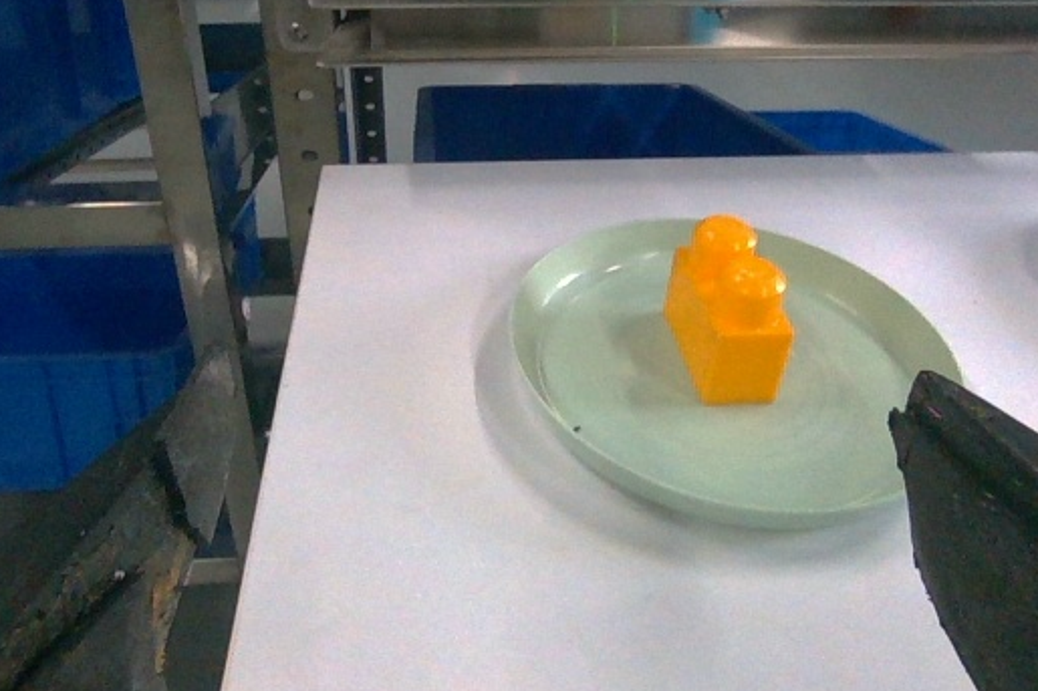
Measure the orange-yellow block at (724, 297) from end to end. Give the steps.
Physical size ≈ 7.5 cm
Edges: (712, 218), (741, 401)
Apparent size = √((741 − 712)² + (401 − 218)²) = 185 px
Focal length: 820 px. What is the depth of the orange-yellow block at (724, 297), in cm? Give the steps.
Distance = focal length × physical size ÷ apparent size = 820 × 7.5 ÷ 185 = 33.2 cm
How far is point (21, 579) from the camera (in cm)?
6.8
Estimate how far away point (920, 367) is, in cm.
33.9
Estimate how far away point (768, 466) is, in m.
0.300
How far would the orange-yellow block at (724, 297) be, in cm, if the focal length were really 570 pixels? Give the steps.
Distance = focal length × physical size ÷ apparent size = 570 × 7.5 ÷ 185 = 23.1 cm
